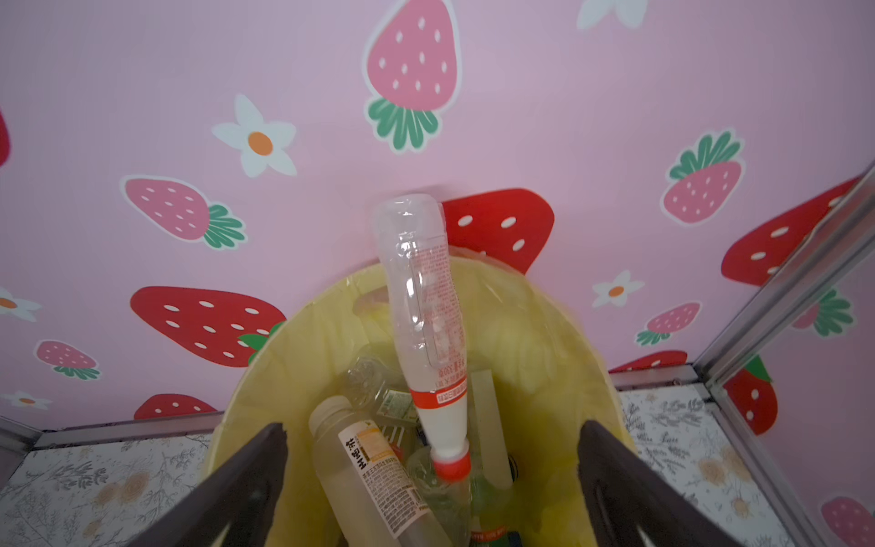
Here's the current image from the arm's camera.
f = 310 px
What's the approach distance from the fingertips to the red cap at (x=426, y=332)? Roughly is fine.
12 centimetres from the fingertips.
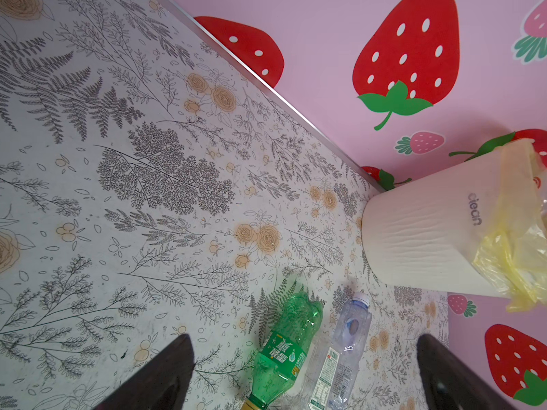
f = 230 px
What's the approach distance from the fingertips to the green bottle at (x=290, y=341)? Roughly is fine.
15 centimetres from the fingertips.
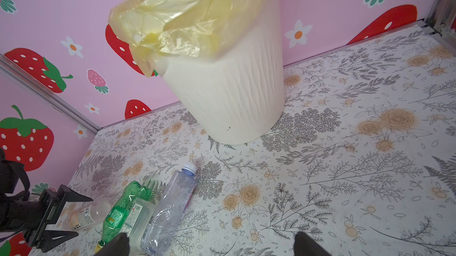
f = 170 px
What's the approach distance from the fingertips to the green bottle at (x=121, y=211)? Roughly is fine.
22 centimetres from the fingertips.
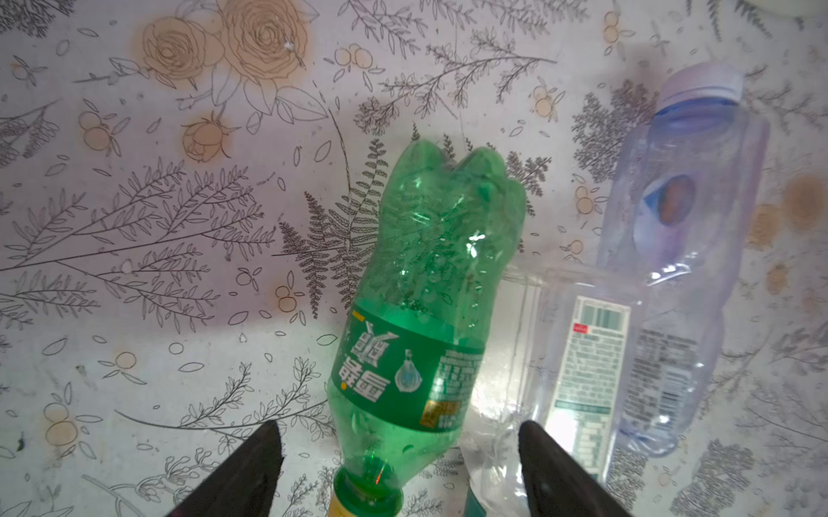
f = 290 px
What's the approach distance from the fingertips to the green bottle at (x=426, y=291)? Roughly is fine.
3 centimetres from the fingertips.
